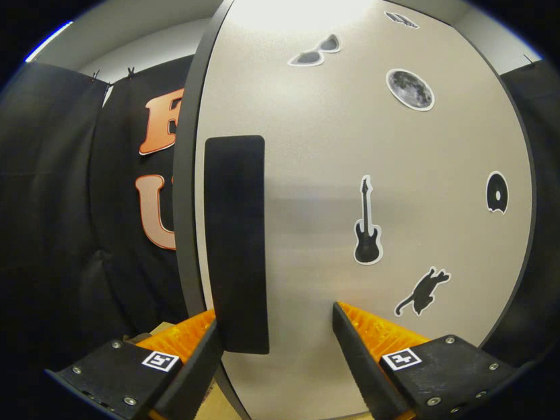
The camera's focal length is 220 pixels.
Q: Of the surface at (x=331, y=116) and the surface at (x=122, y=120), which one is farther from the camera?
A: The surface at (x=122, y=120) is the more distant one.
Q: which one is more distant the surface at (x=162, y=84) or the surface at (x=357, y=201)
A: It's the surface at (x=162, y=84).
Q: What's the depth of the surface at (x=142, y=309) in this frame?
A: 698 millimetres.
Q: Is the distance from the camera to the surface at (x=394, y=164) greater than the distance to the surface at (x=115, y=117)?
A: no
